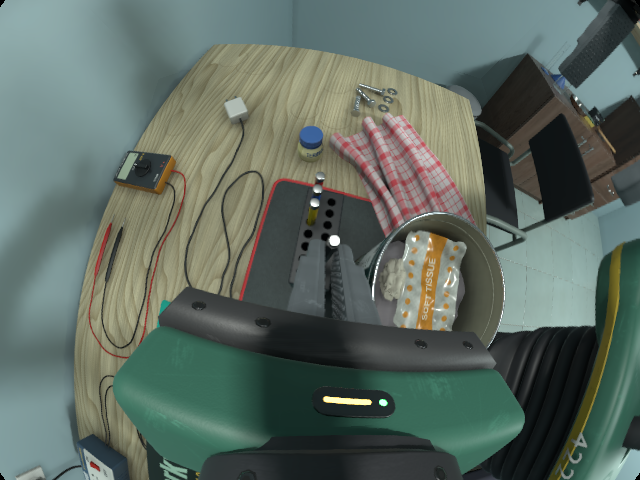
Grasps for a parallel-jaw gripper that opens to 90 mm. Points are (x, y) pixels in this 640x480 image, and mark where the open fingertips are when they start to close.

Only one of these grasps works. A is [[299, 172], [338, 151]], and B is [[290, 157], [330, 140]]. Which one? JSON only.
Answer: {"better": "B", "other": "slips"}

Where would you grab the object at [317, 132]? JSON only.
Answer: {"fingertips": [[291, 146], [329, 149]]}

